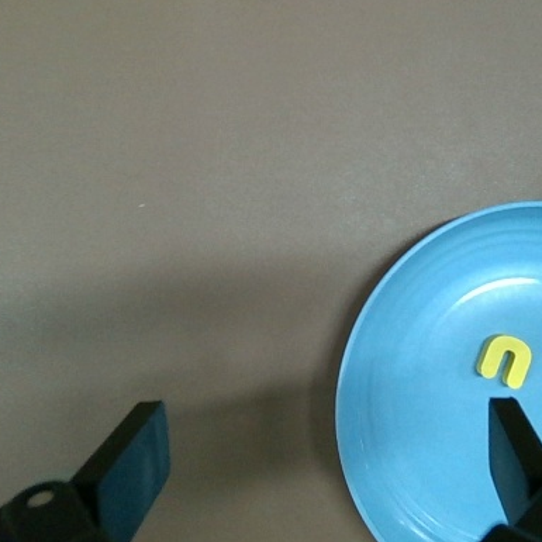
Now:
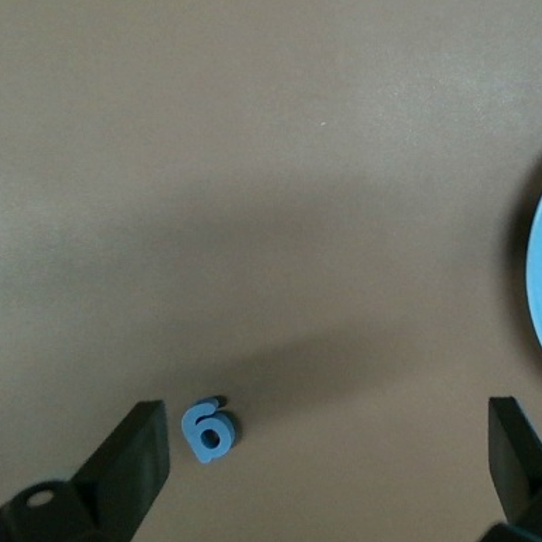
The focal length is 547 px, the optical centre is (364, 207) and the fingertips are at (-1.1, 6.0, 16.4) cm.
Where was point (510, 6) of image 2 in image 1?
[359, 105]
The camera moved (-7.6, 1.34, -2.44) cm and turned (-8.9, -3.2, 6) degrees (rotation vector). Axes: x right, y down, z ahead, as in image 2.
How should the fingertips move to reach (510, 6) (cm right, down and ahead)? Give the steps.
Same point in image 1: (359, 105)
Lens distortion: small
Without the rotation = (359, 105) rotated by (8.9, 3.2, -6) degrees = (374, 13)
Disparity in x = 374 - 510 = -136 px
Pixels from centre = 374 - 364 = 10 px
Depth = (focal length * move right - pixels from centre * move ahead) / disparity = (547 * (-7.6) - 10 * (-2.44)) / (-136) = (-4157.2 - (-24.4)) / (-136) = -4132.8 / (-136) = 30.4 cm
Right of the camera = (x - centre x) * depth / focal length = (510 - 364) * 30.4 / 547 = 8.1 cm
Down from the camera = (y - centre y) * depth / focal length = (6 - 207) * 30.4 / 547 = -11.2 cm
Offset = (right, down, depth) - fingertips = (8.1, -11.2, 30.4) - (-1.1, 6.0, 16.4) = (9.2, -17.2, 14.0) cm
Between the fingers? no
